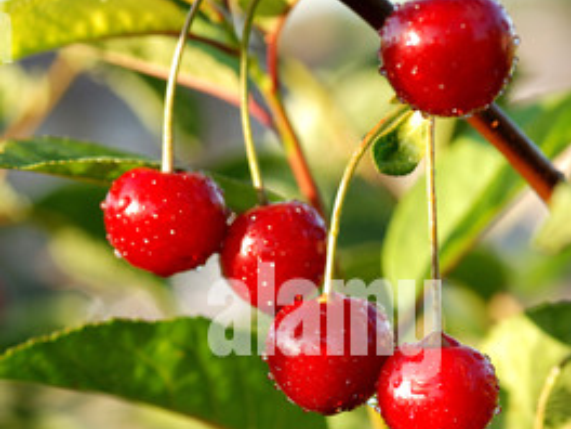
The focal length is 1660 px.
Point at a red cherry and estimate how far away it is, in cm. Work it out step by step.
Pixel: (448, 53)
Edge pixels: (381, 63), (515, 40)
Size in pixels = √((515 - 381)² + (63 - 40)²) = 136 px
Physical size ≈ 1.8 cm
Distance from the camera = focal length · physical size / size in pixels = 1660 · 1.8 / 136 = 22.0 cm
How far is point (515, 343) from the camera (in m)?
0.29
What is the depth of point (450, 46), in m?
0.22
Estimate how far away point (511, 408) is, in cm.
29.9
